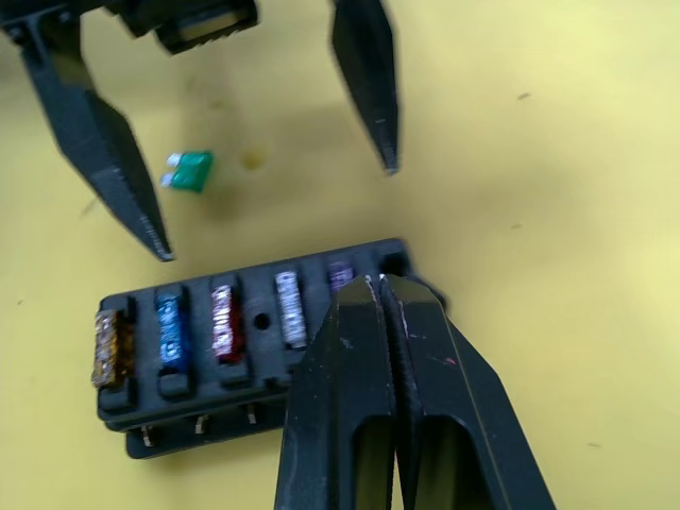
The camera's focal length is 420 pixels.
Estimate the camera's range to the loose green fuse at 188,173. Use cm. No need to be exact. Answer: 16 centimetres
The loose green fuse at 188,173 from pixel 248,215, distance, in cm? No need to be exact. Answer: 3 centimetres
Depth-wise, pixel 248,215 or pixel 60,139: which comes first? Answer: pixel 60,139
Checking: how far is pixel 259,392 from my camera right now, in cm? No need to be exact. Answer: 11 centimetres
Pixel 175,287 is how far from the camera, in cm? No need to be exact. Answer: 12 centimetres
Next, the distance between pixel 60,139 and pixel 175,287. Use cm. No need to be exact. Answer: 5 centimetres
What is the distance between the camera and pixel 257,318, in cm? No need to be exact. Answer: 11 centimetres
